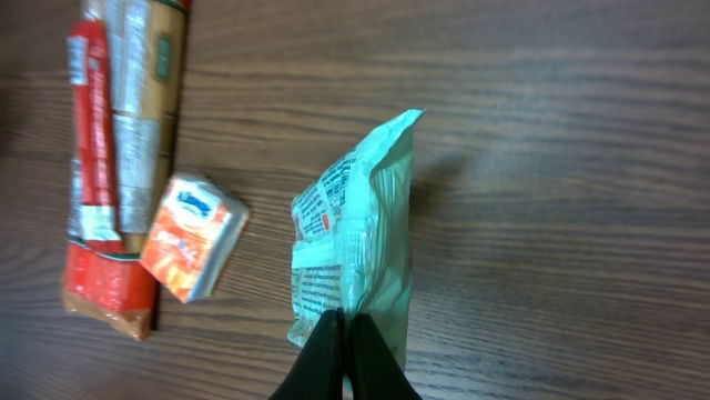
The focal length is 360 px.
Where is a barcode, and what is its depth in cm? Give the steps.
Location: (74, 42)
Endpoints: (77, 37), (77, 85)
Size in pixels = 85 - 37 = 48 px
Physical size ≈ 3.2 cm
Depth = focal length × physical size / size in pixels = 360 × 3.2 / 48 = 24.0 cm
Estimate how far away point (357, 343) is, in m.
0.074
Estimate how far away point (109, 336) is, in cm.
30.6
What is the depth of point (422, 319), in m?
0.204
